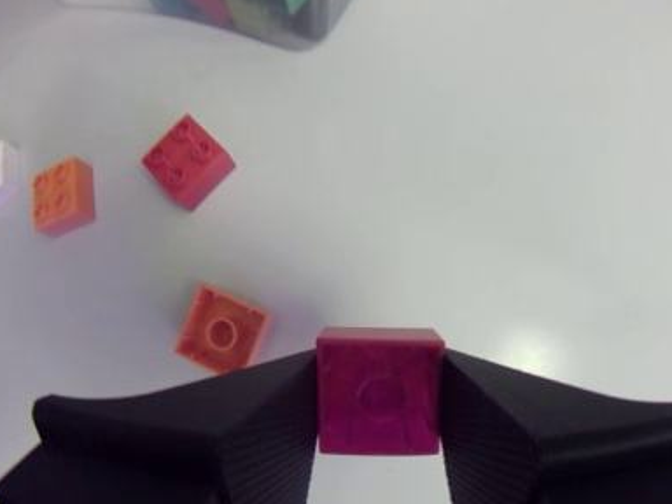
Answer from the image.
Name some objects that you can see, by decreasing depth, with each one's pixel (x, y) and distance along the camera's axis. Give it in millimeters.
1. red toy brick: [188, 163]; 157 mm
2. orange toy brick: [221, 333]; 148 mm
3. orange toy brick: [63, 198]; 147 mm

